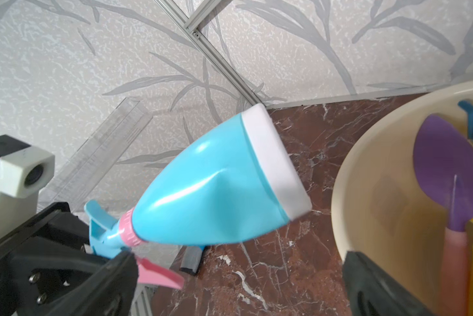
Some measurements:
1. Which side border of the image, right or left, has less space between it and the pink handle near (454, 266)?
Right
2. If the robot's leftward approach in the camera view was meant to end in line with the pink handle, which error did it make, overshot or stopped short?
Overshot
